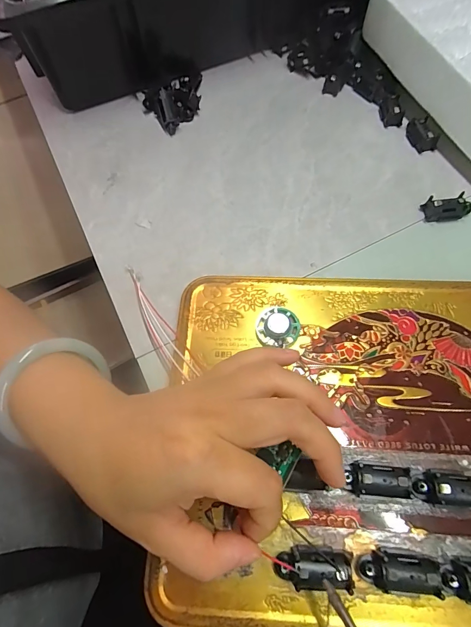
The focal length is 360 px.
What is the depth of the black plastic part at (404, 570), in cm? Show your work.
Opposite edges: (354, 566), (441, 579)
True size ≈ 4.1 cm
Apparent size = √((441 − 354)² + (579 − 566)²) = 88 px
Depth = focal length × true size / apparent size = 360 × 4.1 / 88 = 16.8 cm
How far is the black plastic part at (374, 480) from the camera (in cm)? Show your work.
Opposite edges: (345, 478), (411, 482)
True size ≈ 3.3 cm
Apparent size = √((411 − 345)² + (482 − 478)²) = 66 px
Depth = focal length × true size / apparent size = 360 × 3.3 / 66 = 18.0 cm
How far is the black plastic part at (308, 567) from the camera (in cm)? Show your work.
Opposite edges: (272, 566), (351, 571)
True size ≈ 3.7 cm
Apparent size = √((351 − 272)² + (571 − 566)²) = 79 px
Depth = focal length × true size / apparent size = 360 × 3.7 / 79 = 16.9 cm
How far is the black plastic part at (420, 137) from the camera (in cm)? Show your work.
Opposite edges: (413, 118), (433, 151)
True size ≈ 3.3 cm
Apparent size = √((433 − 413)² + (151 − 118)²) = 39 px
Depth = focal length × true size / apparent size = 360 × 3.3 / 39 = 30.5 cm
